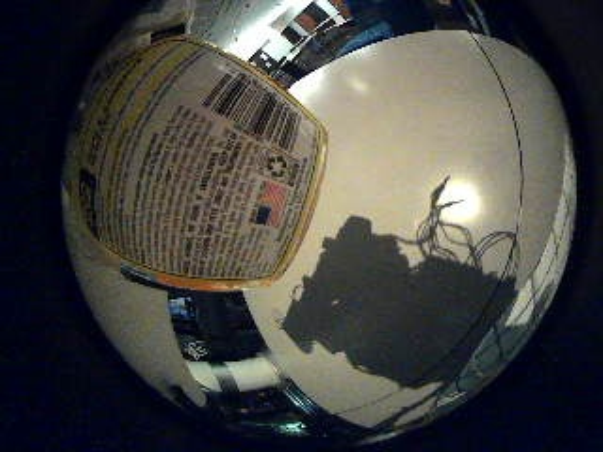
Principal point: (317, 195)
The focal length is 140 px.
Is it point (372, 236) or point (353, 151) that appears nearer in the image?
point (372, 236)

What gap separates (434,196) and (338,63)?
1.930ft

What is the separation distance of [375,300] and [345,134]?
0.839 ft

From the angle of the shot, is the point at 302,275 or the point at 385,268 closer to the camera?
the point at 385,268

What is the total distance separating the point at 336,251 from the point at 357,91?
0.330 m

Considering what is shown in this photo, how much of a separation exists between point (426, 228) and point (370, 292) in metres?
0.092

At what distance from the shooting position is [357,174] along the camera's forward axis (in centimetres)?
20.0

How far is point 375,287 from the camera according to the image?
0.421 ft

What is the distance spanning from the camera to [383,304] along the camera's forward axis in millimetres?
114

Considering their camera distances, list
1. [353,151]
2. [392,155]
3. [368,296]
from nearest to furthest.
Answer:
[368,296], [392,155], [353,151]

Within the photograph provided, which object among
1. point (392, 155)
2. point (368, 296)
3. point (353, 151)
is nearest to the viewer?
point (368, 296)

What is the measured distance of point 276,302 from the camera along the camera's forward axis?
21.0 centimetres

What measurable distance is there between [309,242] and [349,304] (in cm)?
10.6

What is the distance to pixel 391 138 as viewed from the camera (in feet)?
0.593

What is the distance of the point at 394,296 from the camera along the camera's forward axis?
111 millimetres

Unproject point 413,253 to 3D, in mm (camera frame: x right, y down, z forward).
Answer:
(95, 63, 116)

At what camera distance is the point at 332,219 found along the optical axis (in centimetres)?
19.9

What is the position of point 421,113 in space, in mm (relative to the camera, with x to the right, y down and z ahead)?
(146, -109, 157)

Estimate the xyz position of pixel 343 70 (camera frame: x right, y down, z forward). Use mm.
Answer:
(81, -386, 364)

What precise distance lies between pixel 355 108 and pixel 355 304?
327 mm

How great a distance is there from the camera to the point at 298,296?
185 mm

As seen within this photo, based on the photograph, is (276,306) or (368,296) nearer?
(368,296)

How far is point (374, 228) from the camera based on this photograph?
155mm
